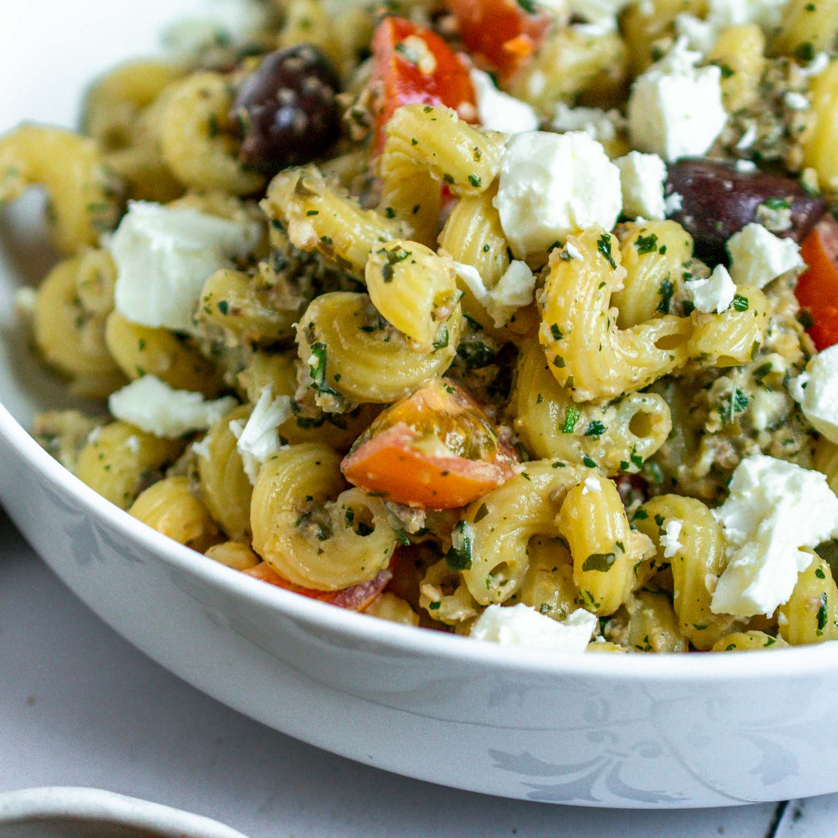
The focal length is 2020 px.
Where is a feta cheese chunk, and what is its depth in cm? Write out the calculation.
Location: (772, 533)
Edge pixels: (737, 616), (799, 466)
Apparent span = sqrt((799 - 737)^2 + (616 - 466)^2) = 162 px
Actual span: about 2.5 cm
Depth = focal length * actual span / apparent span = 2020 * 2.5 / 162 = 31.2 cm
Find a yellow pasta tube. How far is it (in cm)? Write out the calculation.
Location: (598, 328)
Edge pixels: (556, 249), (636, 387)
Apparent span = sqrt((636 - 556)^2 + (387 - 249)^2) = 160 px
Actual span: about 2.4 cm
Depth = focal length * actual span / apparent span = 2020 * 2.4 / 160 = 30.3 cm
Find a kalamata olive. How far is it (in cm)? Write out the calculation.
Location: (737, 204)
Edge pixels: (667, 193), (824, 212)
Apparent span = sqrt((824 - 667)^2 + (212 - 193)^2) = 158 px
Actual span: about 2.5 cm
Depth = focal length * actual span / apparent span = 2020 * 2.5 / 158 = 32.0 cm
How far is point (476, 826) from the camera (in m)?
0.323
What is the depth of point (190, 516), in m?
0.324
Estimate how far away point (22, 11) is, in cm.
37.3
